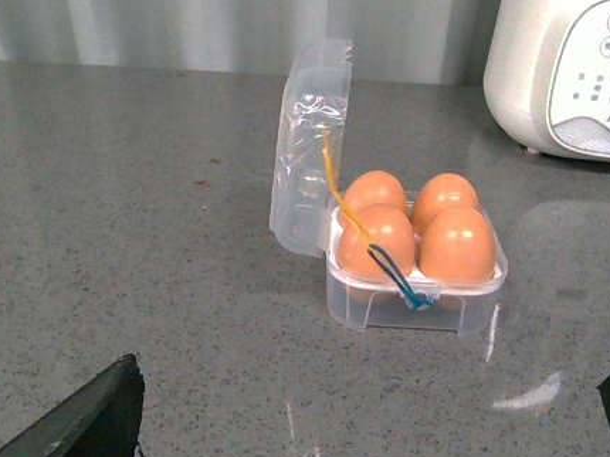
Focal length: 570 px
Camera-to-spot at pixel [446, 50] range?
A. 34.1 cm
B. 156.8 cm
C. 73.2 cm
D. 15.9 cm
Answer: C
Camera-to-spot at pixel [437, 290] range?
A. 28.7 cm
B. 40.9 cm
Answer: A
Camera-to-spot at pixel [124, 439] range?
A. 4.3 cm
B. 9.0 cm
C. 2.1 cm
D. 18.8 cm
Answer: B
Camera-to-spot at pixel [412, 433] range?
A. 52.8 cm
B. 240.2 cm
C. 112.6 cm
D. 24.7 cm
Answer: D
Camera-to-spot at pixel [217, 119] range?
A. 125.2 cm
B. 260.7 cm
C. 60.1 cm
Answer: C
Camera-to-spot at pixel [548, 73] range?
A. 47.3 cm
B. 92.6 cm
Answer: A
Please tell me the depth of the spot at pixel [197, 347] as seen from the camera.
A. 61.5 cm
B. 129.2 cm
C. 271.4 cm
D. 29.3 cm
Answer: D
